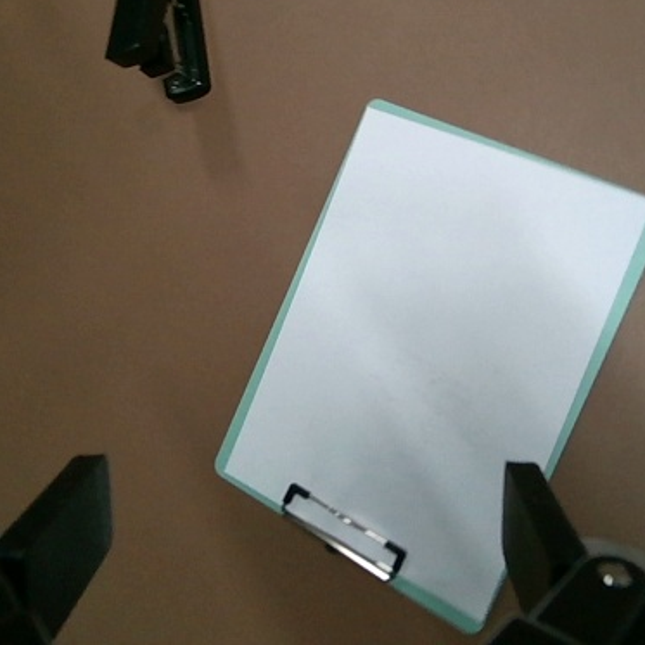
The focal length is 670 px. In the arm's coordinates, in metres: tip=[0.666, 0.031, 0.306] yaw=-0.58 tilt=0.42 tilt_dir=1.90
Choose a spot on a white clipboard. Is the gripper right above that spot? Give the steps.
White clipboard: at (469, 272)
Spot straight below the gripper: (489, 377)
Offset right in the picture ≈ -0.011 m
Offset up in the picture ≈ 0.072 m
Picture right, in the arm's axes = (cos(yaw), sin(yaw)) = (cos(-0.58), sin(-0.58)) = (0.836, -0.548)
Picture up, in the arm's axes = (-sin(yaw), cos(yaw)) = (0.548, 0.836)
Move = offset right × picture right + offset up × picture up = -0.011 × (0.836, -0.548) + 0.072 × (0.548, 0.836) = (0.030, 0.066) m
Goal = tip + move = (0.666, 0.031) + (0.030, 0.066) = (0.696, 0.097) m
Distance to move = √(0.030² + 0.066²) = 0.072 m
Lined up (within 0.02 m)? 0.072 ≥ 0.02, so no
